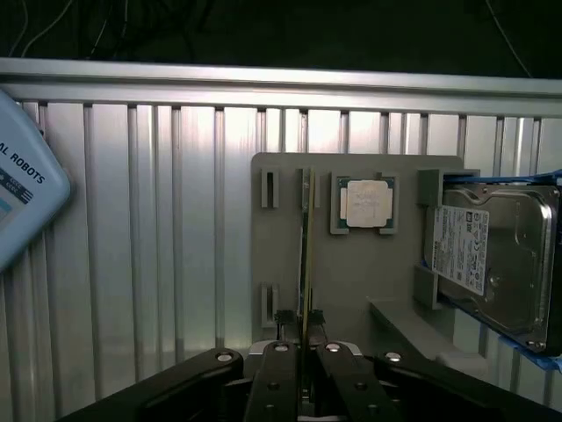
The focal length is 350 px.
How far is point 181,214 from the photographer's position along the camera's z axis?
0.33 metres

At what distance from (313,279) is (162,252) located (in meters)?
0.15

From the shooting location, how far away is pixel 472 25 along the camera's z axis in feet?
3.76

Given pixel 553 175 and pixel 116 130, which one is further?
pixel 116 130

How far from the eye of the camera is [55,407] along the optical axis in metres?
0.33

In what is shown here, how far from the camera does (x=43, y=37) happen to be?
1.05 metres

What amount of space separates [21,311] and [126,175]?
16.4cm

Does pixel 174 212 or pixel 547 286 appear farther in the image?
pixel 174 212

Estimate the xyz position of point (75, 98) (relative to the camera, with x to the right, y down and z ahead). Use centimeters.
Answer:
(-18.5, -10.6, 30.9)

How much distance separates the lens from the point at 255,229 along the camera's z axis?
32.6 cm

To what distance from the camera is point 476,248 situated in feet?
0.83

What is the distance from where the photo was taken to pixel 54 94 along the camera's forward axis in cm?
30.8

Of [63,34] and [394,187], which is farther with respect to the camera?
[63,34]

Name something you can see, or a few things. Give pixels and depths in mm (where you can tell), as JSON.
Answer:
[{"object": "processor chip", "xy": [365, 201], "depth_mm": 316}, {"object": "silver hard drive", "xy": [487, 256], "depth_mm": 240}, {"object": "grey parts tray", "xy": [281, 246], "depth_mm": 328}, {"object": "pale blue control pendant", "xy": [22, 198], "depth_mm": 286}, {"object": "ram", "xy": [306, 256]}]

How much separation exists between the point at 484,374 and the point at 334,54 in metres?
1.08

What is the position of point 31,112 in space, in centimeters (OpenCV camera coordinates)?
(-22.4, -9.3, 30.8)

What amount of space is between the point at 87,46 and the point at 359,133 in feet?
3.57

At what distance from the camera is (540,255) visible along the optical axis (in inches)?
7.75
